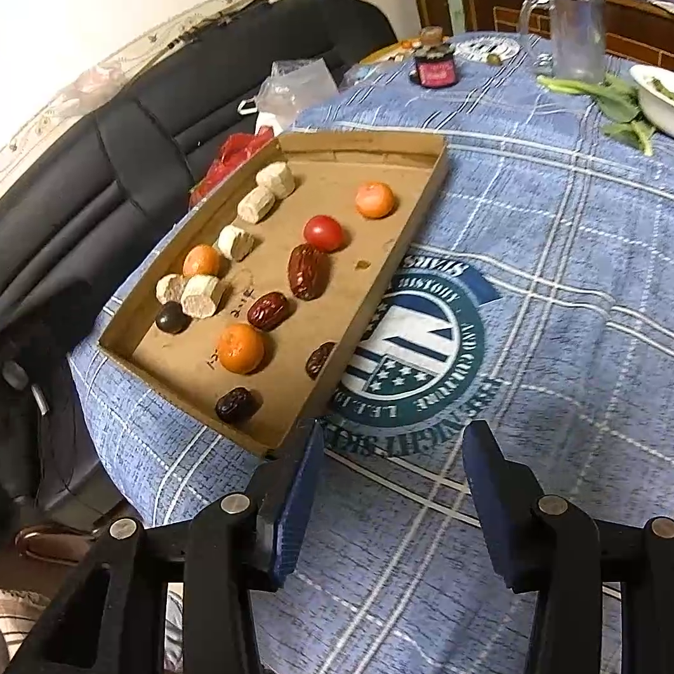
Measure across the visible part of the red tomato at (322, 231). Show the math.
Real size ~ 3.6 cm
Edges: (305, 223), (346, 243)
Apparent size = sqrt((346 - 305)**2 + (243 - 223)**2) = 46 px
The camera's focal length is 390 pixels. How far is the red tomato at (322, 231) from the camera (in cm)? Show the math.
Distance = focal length * real size / apparent size = 390 * 3.6 / 46 = 30.5 cm
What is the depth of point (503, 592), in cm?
15.7
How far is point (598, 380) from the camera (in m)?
0.214
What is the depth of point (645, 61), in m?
0.652
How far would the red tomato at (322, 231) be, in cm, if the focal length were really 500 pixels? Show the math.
Distance = focal length * real size / apparent size = 500 * 3.6 / 46 = 39.1 cm
